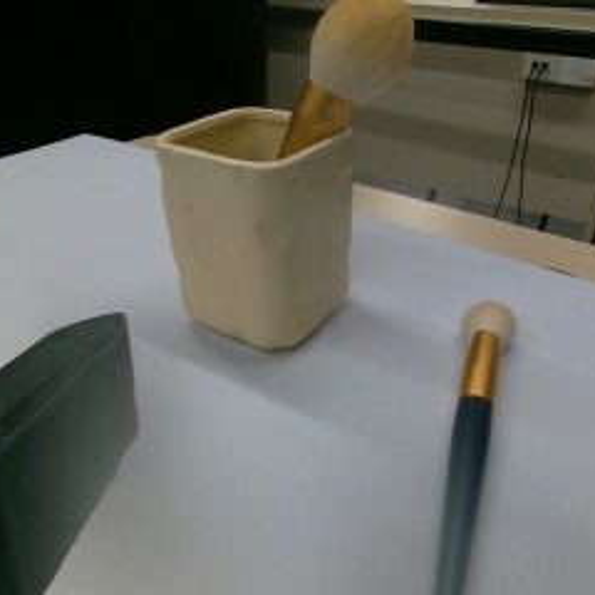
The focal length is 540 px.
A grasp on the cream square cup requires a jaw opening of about 3.7 in.
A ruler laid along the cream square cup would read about 5.3 in.
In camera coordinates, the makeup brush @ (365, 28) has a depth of 9.5 in.
